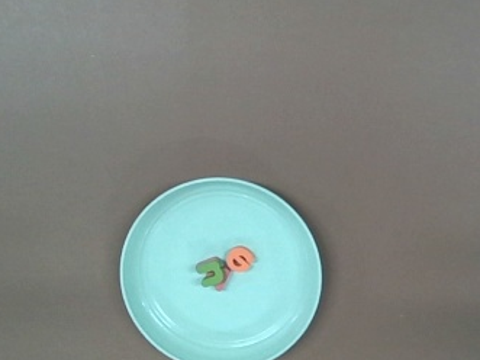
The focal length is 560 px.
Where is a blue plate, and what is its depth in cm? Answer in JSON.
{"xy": [237, 327], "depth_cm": 58.3}
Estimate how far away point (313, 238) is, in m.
0.567
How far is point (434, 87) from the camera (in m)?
0.533
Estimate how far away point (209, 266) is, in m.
0.565
